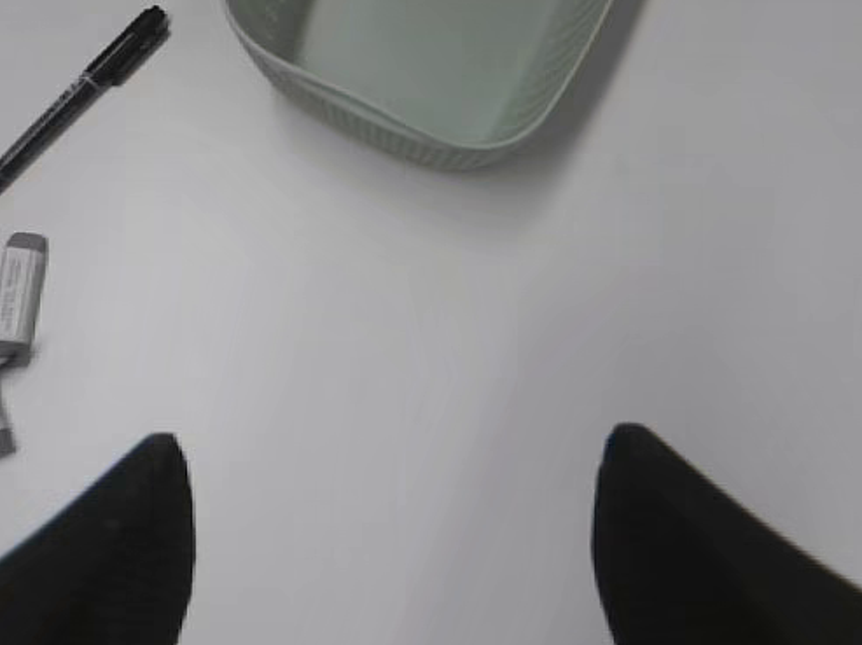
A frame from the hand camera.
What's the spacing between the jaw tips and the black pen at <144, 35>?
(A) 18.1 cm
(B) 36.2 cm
B
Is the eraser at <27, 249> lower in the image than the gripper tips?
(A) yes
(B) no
B
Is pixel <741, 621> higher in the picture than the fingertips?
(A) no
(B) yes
A
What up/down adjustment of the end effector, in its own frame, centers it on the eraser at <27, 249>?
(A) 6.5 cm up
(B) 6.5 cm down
B
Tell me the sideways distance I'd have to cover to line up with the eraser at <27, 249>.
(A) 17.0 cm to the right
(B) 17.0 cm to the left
B
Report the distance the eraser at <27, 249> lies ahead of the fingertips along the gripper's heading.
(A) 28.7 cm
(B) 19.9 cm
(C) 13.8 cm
A
